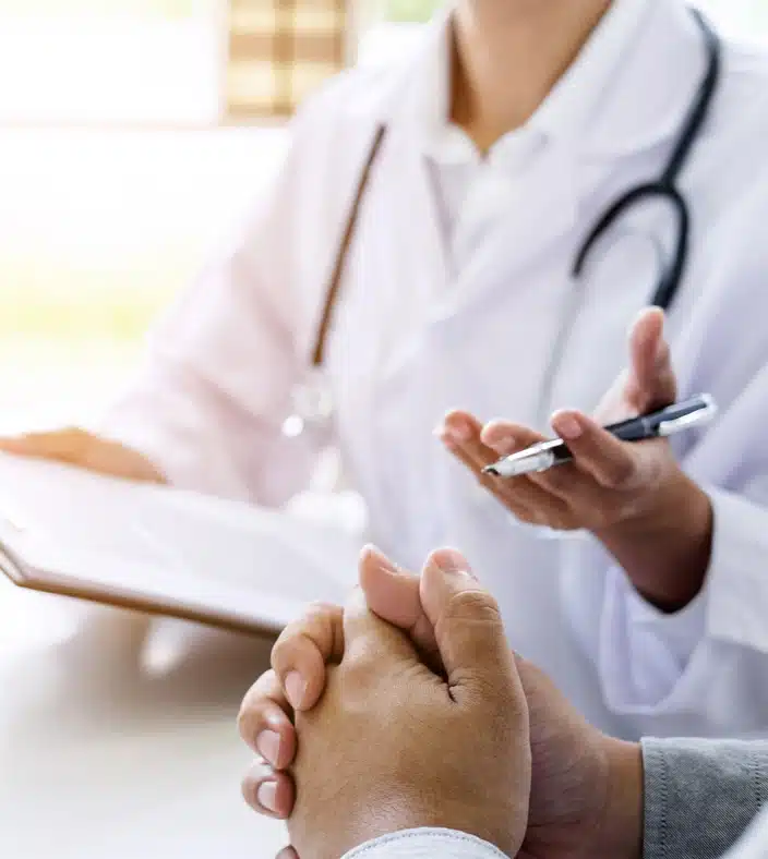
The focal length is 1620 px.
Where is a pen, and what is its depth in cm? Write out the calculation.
Location: (621, 431)
Edges: (483, 472), (715, 404)
Span in the image = √((715 - 483)² + (472 - 404)²) = 242 px
Physical span ≈ 12.8 cm
Depth = focal length · physical span / span in the image = 1620 · 12.8 / 242 = 85.7 cm
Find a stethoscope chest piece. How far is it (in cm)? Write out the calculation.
Location: (310, 406)
Edges: (296, 437), (322, 370)
Span in the image = √((322 - 296)² + (437 - 370)²) = 72 px
Physical span ≈ 5.6 cm
Depth = focal length · physical span / span in the image = 1620 · 5.6 / 72 = 126.0 cm
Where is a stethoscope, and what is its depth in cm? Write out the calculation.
Location: (659, 189)
Edges: (283, 427), (715, 94)
Span in the image = √((715 - 283)² + (427 - 94)²) = 545 px
Physical span ≈ 36.2 cm
Depth = focal length · physical span / span in the image = 1620 · 36.2 / 545 = 107.6 cm
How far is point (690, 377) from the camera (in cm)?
101.1
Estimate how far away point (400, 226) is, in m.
1.197
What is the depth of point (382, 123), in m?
1.256
